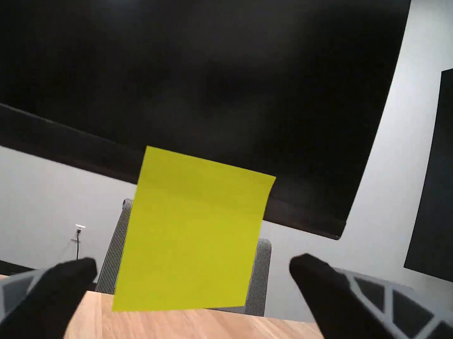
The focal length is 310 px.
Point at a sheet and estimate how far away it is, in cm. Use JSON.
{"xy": [193, 232], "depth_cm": 14.9}
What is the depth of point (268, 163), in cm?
16.5
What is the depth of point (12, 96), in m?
0.10
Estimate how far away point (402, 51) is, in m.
1.75
